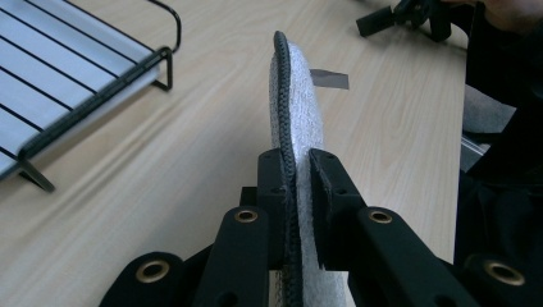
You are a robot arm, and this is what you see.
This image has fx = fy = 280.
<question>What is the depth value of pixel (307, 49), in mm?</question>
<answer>308 mm</answer>
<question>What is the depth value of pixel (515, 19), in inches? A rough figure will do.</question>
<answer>13 in</answer>
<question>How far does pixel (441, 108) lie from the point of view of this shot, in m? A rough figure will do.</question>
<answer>0.31 m</answer>
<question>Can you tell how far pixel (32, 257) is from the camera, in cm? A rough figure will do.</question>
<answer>14 cm</answer>
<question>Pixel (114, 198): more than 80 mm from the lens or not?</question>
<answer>yes</answer>
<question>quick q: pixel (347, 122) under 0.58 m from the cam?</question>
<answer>yes</answer>
